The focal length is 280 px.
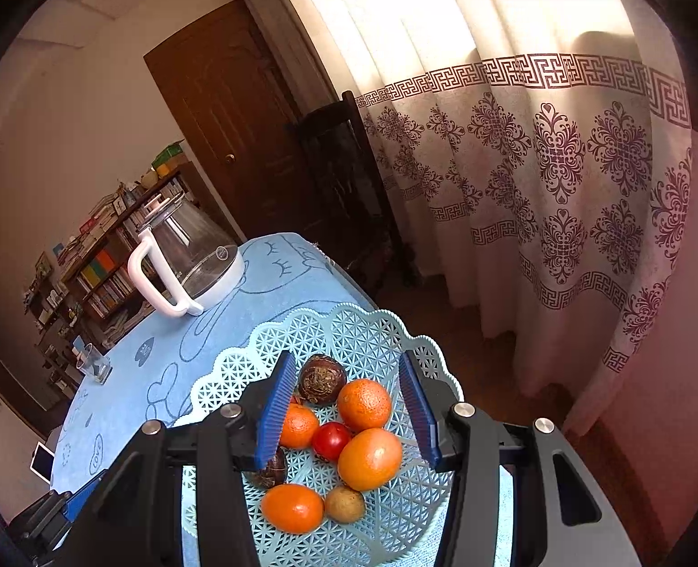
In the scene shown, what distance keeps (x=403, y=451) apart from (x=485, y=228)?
0.623 meters

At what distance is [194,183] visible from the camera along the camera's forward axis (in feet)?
5.151

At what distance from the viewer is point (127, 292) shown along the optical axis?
69.74 inches

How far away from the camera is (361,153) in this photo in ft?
3.451

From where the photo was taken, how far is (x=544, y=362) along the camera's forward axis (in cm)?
53.9

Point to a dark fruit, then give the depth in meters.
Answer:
[322,384], 0.202 meters

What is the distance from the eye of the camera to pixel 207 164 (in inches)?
65.13

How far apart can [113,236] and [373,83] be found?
2035 mm

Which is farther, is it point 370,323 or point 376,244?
point 376,244

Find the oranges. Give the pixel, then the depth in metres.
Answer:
[363,403], 0.167 metres

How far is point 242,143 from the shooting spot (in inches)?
65.41

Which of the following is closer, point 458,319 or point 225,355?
point 225,355

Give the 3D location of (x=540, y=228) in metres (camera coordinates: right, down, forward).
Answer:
(0.334, -0.097, 0.392)

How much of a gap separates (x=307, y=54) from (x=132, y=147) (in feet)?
4.517

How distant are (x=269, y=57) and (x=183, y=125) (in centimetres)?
76.7

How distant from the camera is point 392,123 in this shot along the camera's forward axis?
0.860 meters

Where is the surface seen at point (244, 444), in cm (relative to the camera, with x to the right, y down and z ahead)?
(-2.9, 4.5, 6.3)

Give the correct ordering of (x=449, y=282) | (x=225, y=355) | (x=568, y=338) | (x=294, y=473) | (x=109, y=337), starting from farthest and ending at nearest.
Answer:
1. (x=109, y=337)
2. (x=449, y=282)
3. (x=568, y=338)
4. (x=225, y=355)
5. (x=294, y=473)

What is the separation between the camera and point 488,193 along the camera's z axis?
1.895 feet
